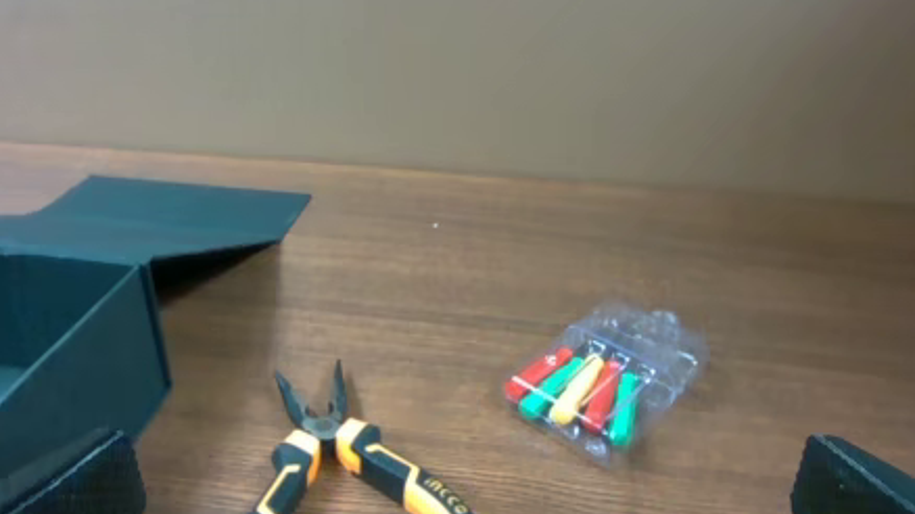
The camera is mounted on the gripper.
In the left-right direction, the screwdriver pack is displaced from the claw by 64mm to the right.
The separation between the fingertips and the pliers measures 244mm.
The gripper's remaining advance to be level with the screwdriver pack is 214mm.
